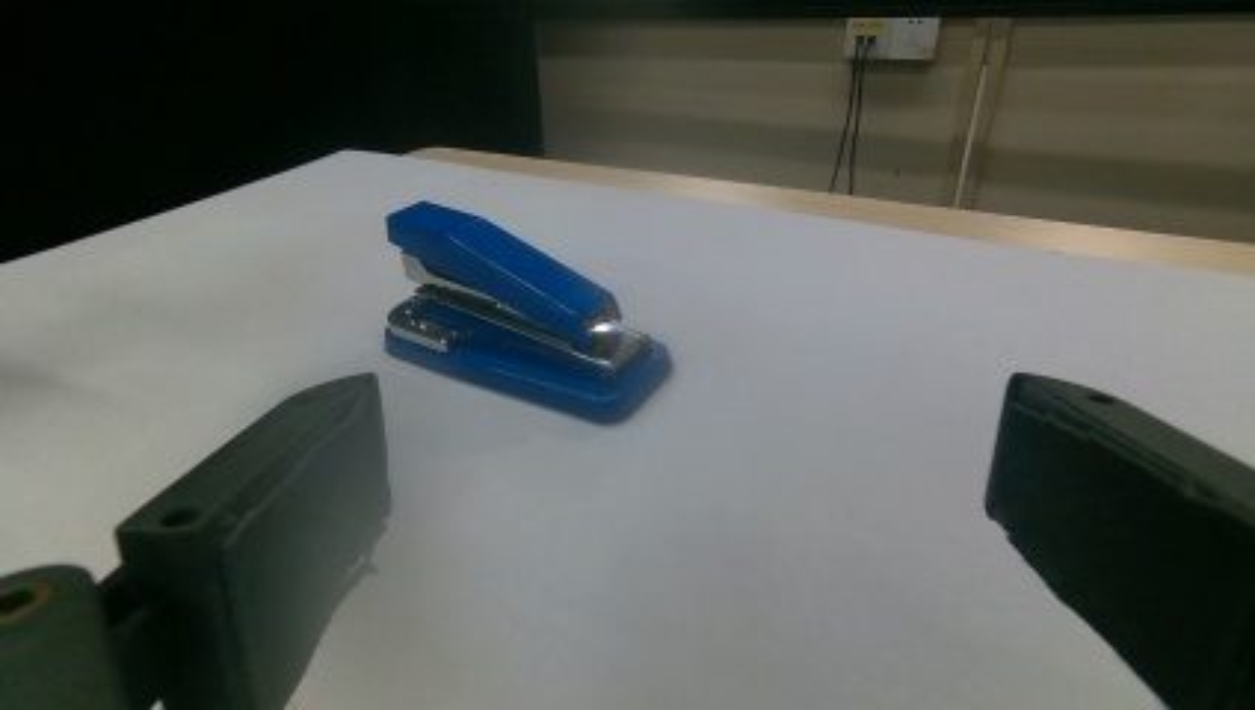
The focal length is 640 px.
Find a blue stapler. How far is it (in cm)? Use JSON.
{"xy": [507, 323], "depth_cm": 26.9}
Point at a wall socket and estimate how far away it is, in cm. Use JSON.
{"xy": [904, 36], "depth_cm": 126.1}
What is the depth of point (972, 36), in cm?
121.8
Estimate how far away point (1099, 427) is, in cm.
7.4
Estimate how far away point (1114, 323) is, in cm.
27.5
